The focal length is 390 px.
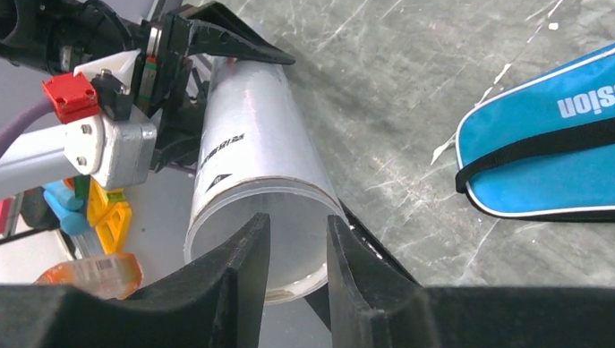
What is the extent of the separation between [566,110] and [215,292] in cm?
32.4

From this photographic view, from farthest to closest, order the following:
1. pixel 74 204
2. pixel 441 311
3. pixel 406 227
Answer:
pixel 74 204
pixel 406 227
pixel 441 311

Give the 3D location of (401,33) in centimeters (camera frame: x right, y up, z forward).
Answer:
(9.8, 14.6, 40.1)

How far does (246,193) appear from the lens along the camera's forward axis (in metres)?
0.147

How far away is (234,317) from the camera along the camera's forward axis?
8.5 centimetres

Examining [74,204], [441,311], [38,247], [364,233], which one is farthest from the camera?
[38,247]

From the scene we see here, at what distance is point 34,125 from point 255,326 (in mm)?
661

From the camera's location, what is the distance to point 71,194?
2.871ft

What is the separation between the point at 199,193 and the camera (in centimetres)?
16.0

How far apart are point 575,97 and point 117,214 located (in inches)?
30.02

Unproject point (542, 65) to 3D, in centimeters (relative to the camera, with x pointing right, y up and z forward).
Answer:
(19.7, 9.1, 32.1)

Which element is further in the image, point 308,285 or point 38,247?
point 38,247

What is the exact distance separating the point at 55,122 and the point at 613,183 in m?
0.726

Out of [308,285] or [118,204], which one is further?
[118,204]

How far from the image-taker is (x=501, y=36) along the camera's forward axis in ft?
1.117

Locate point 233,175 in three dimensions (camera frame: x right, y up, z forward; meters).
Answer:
(-0.029, -0.001, 0.153)

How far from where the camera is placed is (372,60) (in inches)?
16.61

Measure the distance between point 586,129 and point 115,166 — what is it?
32.9 cm

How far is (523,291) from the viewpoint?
0.033 meters

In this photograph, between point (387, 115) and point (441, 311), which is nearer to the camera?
point (441, 311)

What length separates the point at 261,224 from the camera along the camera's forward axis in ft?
0.420

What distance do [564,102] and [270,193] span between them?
268 millimetres

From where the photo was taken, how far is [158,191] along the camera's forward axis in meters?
0.693
